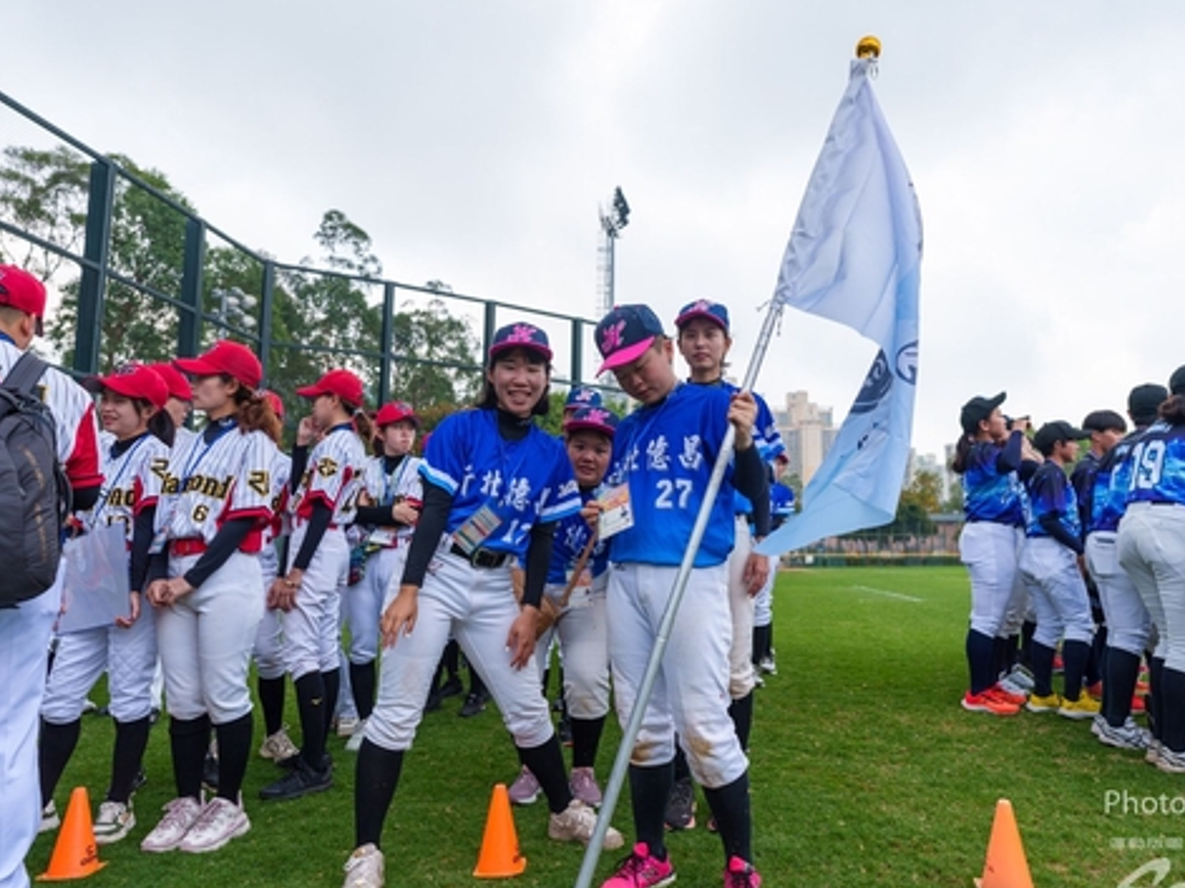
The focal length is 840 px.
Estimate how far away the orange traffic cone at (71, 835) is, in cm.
339.0
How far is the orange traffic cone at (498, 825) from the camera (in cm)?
341.4
